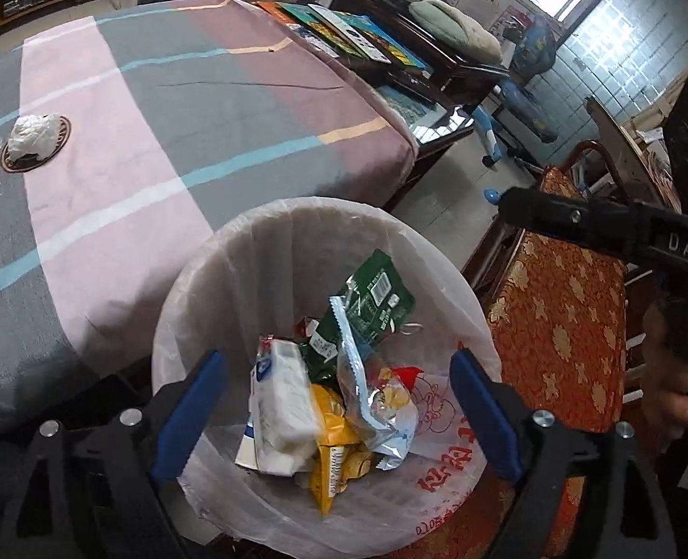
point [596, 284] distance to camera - 721 mm.
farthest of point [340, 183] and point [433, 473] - Point [340, 183].
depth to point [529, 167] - 1843 mm.
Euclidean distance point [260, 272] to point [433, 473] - 226 mm.
